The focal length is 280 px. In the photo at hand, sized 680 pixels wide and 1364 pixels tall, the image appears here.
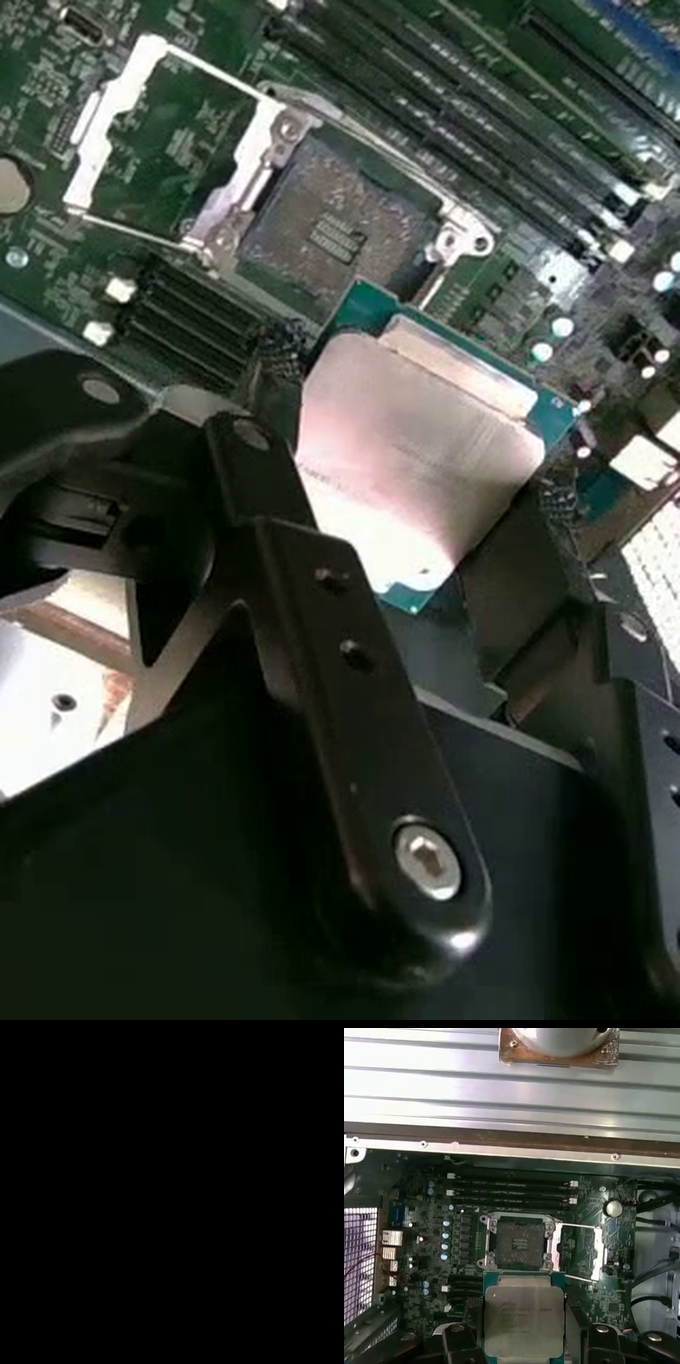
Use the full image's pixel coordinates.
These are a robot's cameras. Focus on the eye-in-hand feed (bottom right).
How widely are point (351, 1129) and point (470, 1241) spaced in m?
0.19

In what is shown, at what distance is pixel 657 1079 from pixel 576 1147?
0.26m

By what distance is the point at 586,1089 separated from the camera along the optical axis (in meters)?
0.38

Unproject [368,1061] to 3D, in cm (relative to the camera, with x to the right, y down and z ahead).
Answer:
(-19.6, -18.4, 37.3)

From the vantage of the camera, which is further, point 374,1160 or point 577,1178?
point 577,1178

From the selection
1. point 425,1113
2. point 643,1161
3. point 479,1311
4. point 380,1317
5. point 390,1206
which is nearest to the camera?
point 479,1311

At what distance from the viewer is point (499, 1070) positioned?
375mm

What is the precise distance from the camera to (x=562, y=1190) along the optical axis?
0.34 m

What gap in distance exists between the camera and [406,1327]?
0.34 meters

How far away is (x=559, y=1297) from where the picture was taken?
14.9 centimetres

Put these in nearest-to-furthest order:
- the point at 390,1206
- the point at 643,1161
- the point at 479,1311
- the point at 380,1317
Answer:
1. the point at 479,1311
2. the point at 643,1161
3. the point at 380,1317
4. the point at 390,1206

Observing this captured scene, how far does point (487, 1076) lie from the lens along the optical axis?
0.37 metres

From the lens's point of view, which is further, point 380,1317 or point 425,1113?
point 425,1113

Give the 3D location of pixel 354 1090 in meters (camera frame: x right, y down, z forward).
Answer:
(-0.213, -0.143, 0.371)

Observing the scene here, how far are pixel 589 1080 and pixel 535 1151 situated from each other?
0.23 meters

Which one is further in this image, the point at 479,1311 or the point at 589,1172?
the point at 589,1172

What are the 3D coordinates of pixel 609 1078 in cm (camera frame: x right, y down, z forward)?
(13.1, -15.8, 37.6)

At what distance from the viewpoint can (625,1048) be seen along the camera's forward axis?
1.239 feet

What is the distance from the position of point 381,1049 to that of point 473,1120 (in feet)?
0.52

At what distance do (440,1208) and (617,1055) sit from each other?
0.996 ft

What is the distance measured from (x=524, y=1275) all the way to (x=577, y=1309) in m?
0.04

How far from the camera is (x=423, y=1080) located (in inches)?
14.68

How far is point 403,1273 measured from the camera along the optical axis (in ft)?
1.10
